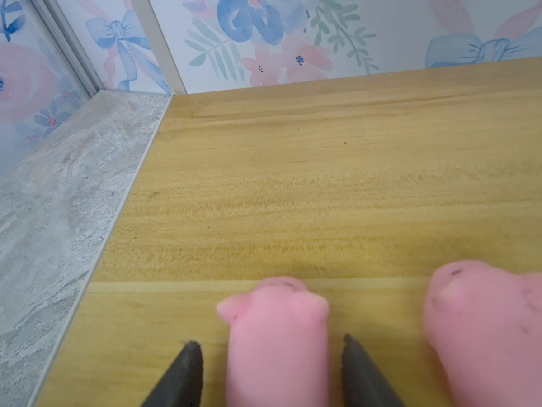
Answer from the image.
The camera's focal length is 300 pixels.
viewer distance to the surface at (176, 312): 0.121 m.
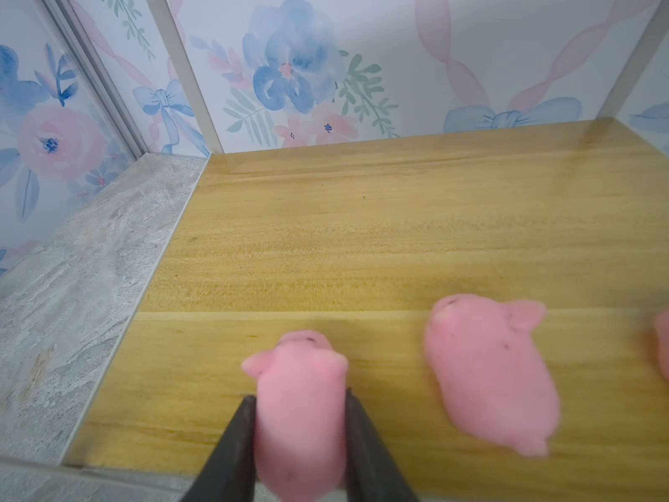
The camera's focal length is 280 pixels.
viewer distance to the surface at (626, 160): 0.183 m.
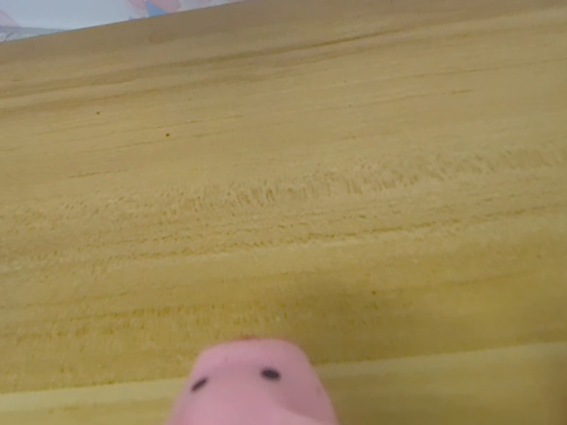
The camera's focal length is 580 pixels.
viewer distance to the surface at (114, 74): 0.200 m.
